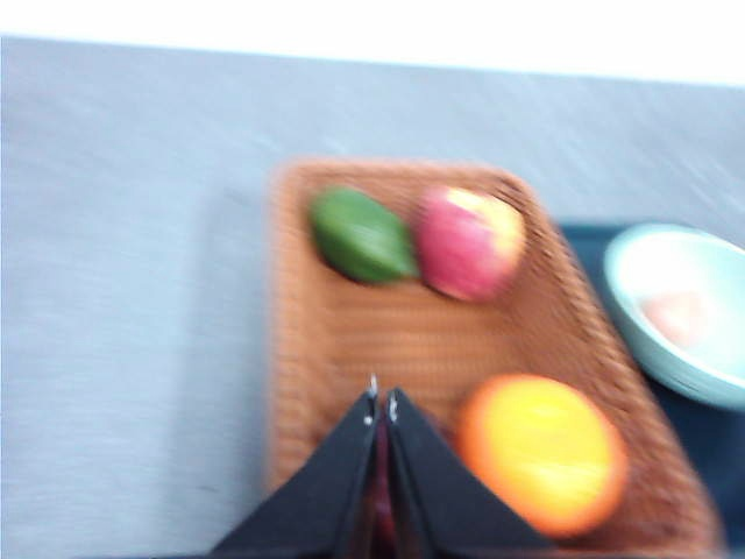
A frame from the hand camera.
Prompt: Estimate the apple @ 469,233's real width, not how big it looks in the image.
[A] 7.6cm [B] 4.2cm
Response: A

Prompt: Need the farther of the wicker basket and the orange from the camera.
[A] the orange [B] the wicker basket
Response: B

